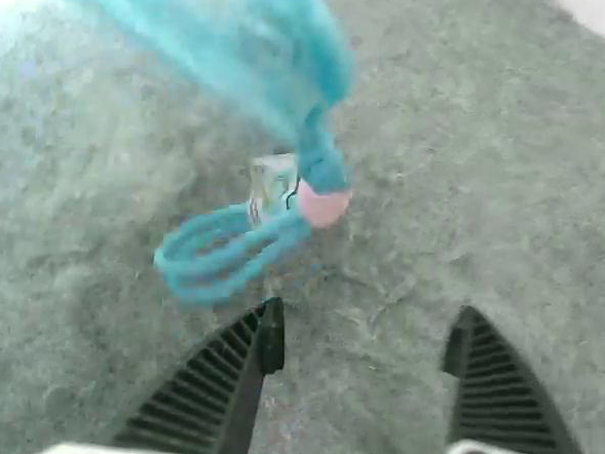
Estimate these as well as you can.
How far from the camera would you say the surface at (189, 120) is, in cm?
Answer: Relative to the camera, the surface at (189, 120) sits at a depth of 26.7 cm.
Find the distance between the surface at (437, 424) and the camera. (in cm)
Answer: Seen from the camera, the surface at (437, 424) lies at a depth of 20.5 cm.
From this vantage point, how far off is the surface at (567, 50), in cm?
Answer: The distance from the camera to the surface at (567, 50) is 33.8 cm.
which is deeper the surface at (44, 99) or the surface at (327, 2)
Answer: Of the surface at (44, 99) and the surface at (327, 2), the camera is farther from the surface at (327, 2).
